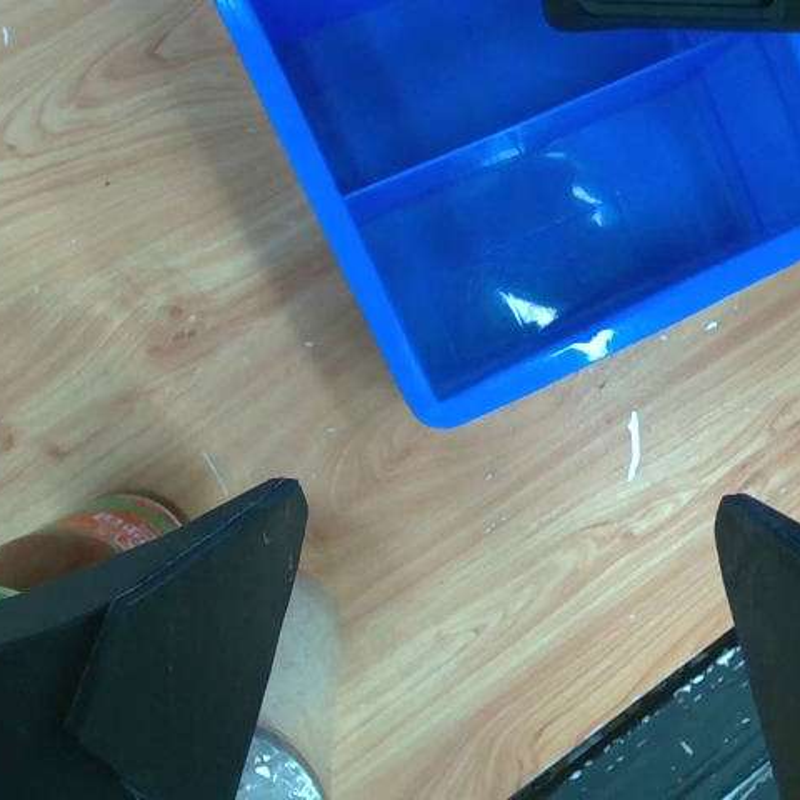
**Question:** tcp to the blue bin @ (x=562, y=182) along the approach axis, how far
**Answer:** Still 8.5 in.

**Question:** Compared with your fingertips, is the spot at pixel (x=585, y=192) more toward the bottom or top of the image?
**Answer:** The spot at pixel (x=585, y=192) is nearer the top of the image than the fingertips.

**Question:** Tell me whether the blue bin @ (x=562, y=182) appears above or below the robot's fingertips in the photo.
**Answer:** The blue bin @ (x=562, y=182) appears above the robot's fingertips in the photo.

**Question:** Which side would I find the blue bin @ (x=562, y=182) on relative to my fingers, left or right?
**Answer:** From what I can see, right.

